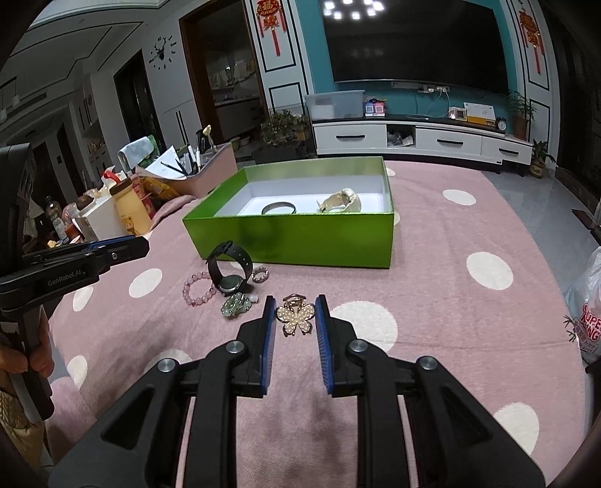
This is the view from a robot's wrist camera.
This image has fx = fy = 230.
The Euclidean distance from the surface at 293,128 to the surface at 233,122 measures 1.7 metres.
Straight-line distance, the surface at 390,172 to the surface at 242,157: 2.6 metres.
In camera coordinates, the surface at 452,87 has a depth of 1.3 metres.
Between the surface at 293,128 and the surface at 390,172, the one closer to the camera is the surface at 390,172.
Of the surface at 242,157 and the surface at 149,213, the camera is farther from the surface at 242,157.
